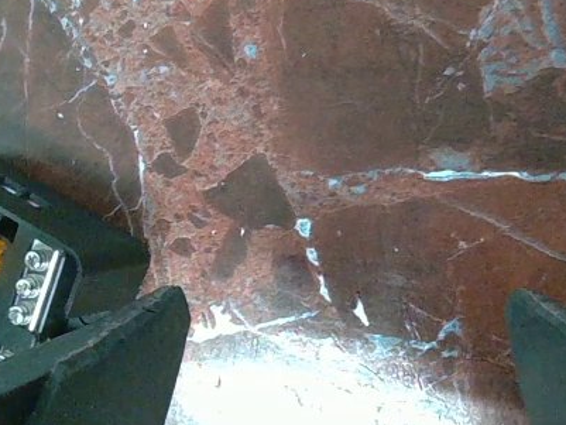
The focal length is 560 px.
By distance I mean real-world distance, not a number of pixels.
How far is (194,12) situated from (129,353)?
0.390 ft

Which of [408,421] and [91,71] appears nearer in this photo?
[408,421]

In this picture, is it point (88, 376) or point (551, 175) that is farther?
point (551, 175)

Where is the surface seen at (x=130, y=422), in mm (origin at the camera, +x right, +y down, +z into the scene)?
(-30, 42, 113)

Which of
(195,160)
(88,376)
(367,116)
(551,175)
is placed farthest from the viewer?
(195,160)

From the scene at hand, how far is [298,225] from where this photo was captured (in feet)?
0.573

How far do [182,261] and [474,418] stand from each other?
0.349 feet

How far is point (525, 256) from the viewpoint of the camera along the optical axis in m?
0.147

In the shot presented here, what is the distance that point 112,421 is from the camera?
0.105 metres

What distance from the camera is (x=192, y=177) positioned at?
190 mm

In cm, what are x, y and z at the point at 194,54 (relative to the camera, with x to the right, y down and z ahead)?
(-2.9, -5.2, 18.7)

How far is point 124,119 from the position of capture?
7.87 inches

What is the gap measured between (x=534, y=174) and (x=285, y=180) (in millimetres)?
74

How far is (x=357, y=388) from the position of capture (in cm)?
16.9

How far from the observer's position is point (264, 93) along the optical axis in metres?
0.178

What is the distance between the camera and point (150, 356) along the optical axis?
4.89 inches

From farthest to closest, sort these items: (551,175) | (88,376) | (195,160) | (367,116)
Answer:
(195,160) > (367,116) > (551,175) > (88,376)

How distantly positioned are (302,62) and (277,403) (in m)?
0.109

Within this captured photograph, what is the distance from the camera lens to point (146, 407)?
0.121 m

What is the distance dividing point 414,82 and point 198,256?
90mm

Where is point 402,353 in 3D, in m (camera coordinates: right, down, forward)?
(0.036, 0.042, 0.162)

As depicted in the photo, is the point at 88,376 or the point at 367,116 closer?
the point at 88,376

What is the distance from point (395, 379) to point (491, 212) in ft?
0.189
